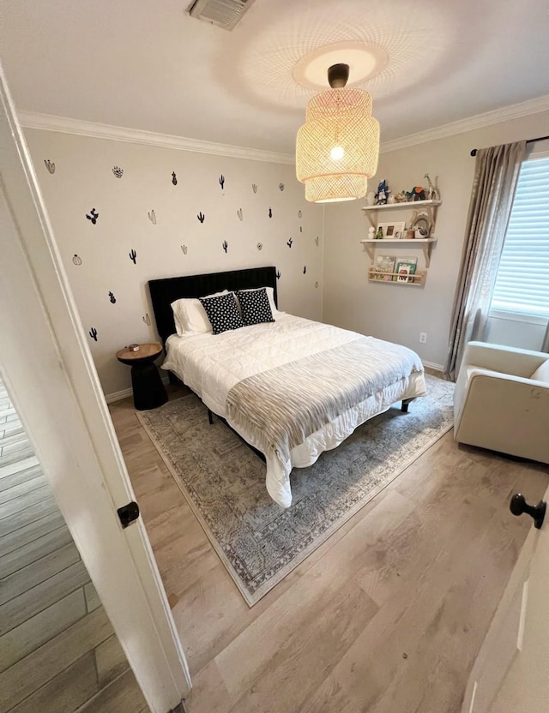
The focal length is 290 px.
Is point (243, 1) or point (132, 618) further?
point (243, 1)

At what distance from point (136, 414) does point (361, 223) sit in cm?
333

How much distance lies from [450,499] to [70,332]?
2034 mm

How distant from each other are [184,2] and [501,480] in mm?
2918

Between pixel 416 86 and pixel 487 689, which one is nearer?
pixel 487 689

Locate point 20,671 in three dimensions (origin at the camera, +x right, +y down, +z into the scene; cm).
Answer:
(-94, 117, 106)

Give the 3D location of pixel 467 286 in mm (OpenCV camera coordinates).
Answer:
(1847, -670, 2750)

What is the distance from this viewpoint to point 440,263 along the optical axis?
2.97 m

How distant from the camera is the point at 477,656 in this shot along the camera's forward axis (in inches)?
38.9

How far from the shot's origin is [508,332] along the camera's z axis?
2.64m

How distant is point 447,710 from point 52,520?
1.95 meters

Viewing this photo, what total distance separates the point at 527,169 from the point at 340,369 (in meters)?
2.28

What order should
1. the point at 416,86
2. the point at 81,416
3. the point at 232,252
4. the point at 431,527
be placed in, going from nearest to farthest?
the point at 81,416 → the point at 431,527 → the point at 416,86 → the point at 232,252

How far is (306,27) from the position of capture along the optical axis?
1333 mm

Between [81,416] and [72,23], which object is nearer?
[81,416]

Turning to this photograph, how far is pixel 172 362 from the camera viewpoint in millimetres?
2799

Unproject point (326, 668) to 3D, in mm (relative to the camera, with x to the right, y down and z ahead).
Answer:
(191, 1149, 1057)

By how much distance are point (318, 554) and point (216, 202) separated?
320 cm

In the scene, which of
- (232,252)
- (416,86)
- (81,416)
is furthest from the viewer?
(232,252)

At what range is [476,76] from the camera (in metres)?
1.80

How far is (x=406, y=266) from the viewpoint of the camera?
10.6 ft

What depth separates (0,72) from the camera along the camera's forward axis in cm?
38

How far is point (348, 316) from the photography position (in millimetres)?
4066
